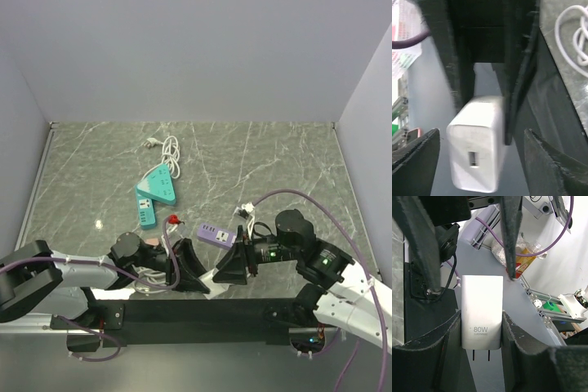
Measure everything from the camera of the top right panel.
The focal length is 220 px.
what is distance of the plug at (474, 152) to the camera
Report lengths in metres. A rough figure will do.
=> 0.15 metres.
